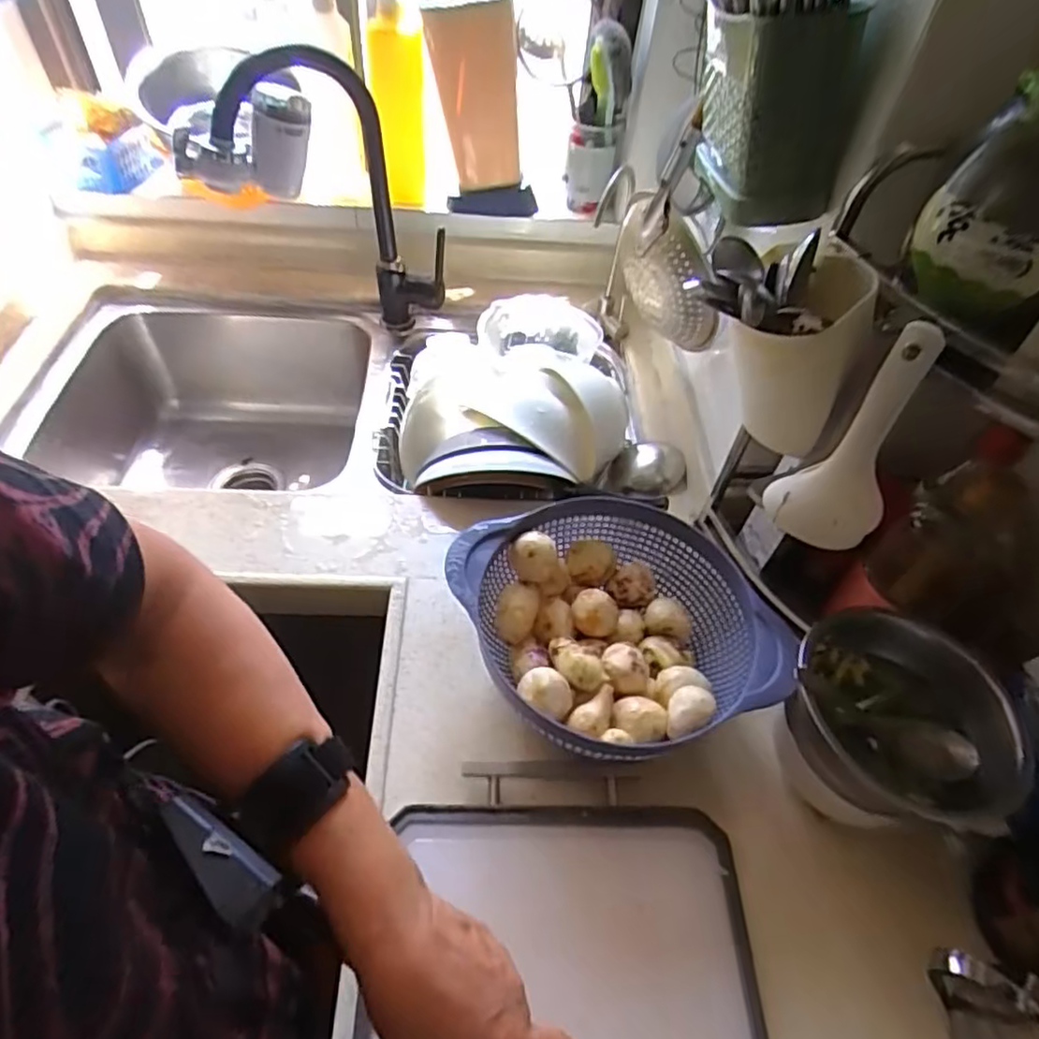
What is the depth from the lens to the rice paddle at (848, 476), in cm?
44.8
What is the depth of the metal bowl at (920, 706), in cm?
50.9
